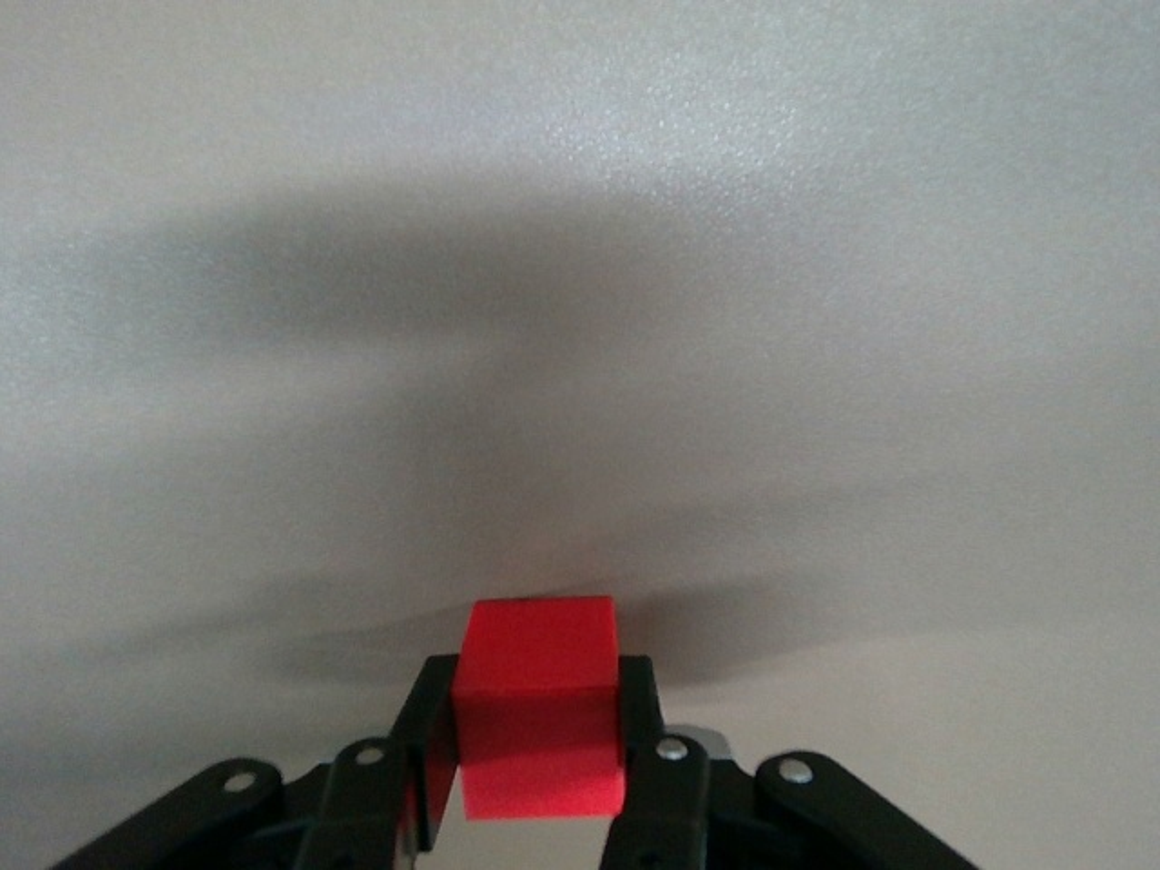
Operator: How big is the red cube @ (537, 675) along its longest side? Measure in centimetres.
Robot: 4.7 cm
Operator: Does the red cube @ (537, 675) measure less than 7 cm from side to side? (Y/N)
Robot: Y
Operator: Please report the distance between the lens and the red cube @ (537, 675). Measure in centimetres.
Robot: 14.5 cm
